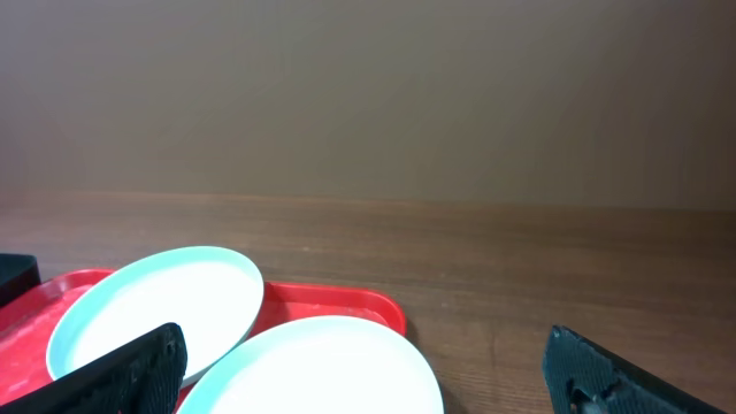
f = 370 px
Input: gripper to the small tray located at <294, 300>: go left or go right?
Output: Left
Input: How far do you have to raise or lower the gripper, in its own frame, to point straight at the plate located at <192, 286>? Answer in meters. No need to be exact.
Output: Down: 0.18 meters
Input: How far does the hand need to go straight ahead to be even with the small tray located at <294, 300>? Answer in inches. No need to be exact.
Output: Roughly 10 inches
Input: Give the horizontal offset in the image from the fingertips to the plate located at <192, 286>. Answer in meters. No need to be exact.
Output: Left: 0.19 meters
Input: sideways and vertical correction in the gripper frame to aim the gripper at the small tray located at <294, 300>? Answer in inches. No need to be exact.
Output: Left: 3 inches, down: 7 inches
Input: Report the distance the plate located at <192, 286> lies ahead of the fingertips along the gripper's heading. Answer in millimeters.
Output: Roughly 260 millimeters
